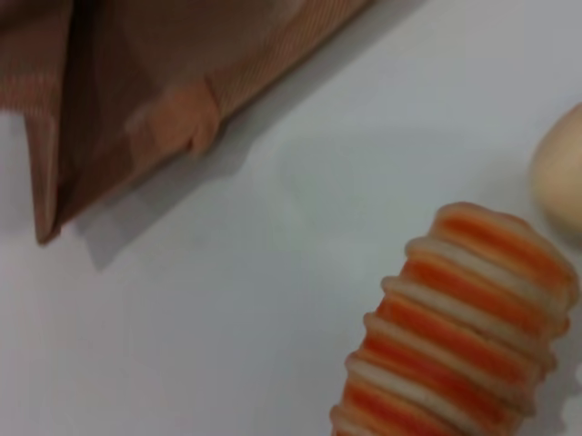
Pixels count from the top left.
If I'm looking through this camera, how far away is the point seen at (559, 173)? About 208mm
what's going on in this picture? a ridged orange and cream item that looks like a toy pastry sits on a white surface, with a brown folded object at the top left and part of a rounded beige thing at the right edge.
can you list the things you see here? orange striped pastry-like item, brown folded object, rounded beige item, white surface
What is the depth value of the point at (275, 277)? About 272mm
